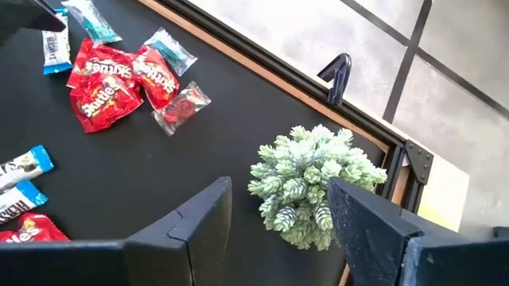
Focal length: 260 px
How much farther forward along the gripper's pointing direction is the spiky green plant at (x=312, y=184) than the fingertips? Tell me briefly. 14.2 cm more.
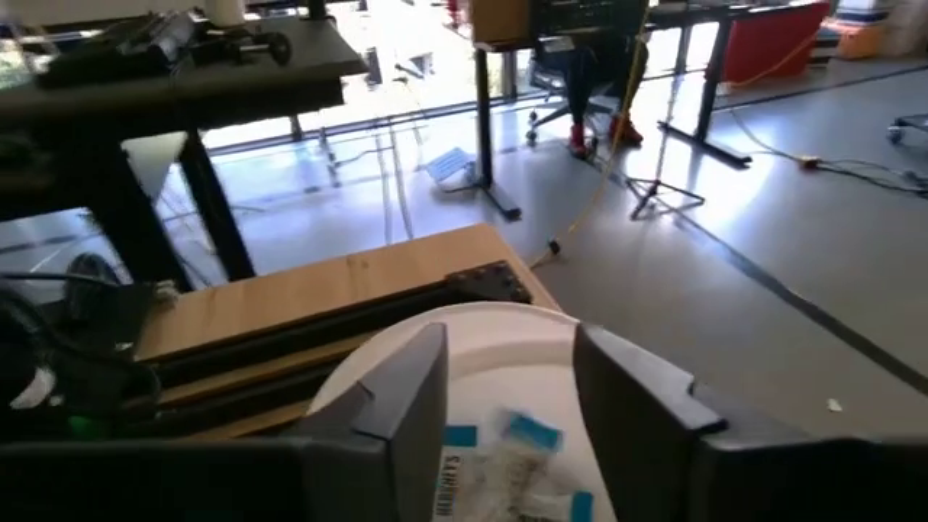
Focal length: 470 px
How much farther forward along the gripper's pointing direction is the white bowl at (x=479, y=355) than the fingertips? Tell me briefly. 13.3 cm more.
